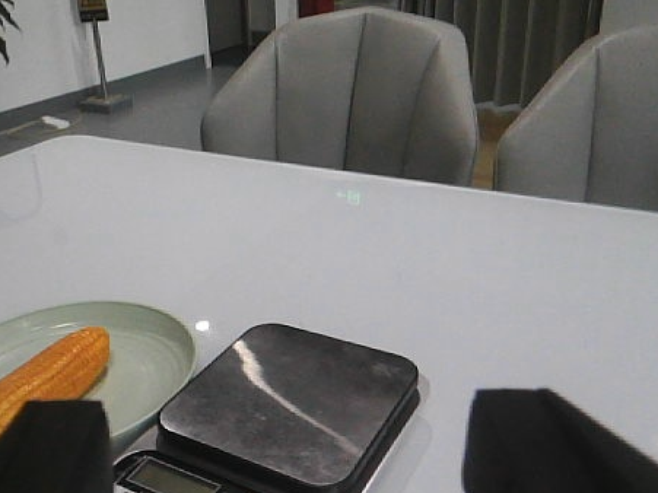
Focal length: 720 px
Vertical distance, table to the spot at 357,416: 4 cm
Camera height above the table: 32 cm
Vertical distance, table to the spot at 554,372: 0 cm
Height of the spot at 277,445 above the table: 4 cm
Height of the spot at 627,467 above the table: 26 cm
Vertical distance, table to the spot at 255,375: 4 cm
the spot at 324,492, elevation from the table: 3 cm
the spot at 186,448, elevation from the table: 3 cm
